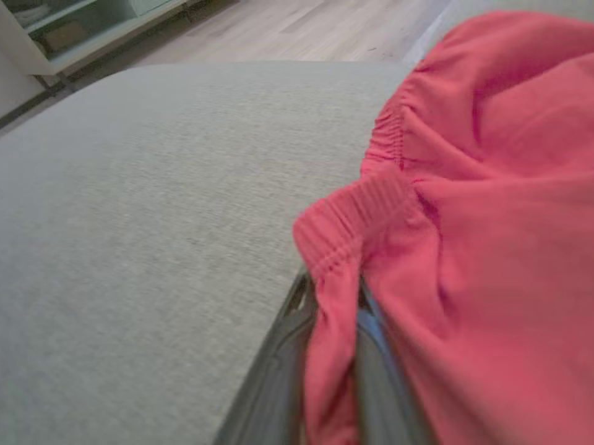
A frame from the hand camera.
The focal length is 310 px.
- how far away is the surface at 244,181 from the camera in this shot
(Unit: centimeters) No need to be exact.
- Depth: 16 centimeters.
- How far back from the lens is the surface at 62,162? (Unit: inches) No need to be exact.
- I'd say 10 inches.
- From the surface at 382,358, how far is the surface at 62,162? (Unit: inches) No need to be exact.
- Around 11 inches, point to point.
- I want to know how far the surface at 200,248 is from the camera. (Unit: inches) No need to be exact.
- Maybe 5 inches.
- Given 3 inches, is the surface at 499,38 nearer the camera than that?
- No
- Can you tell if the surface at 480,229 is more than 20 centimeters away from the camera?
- No
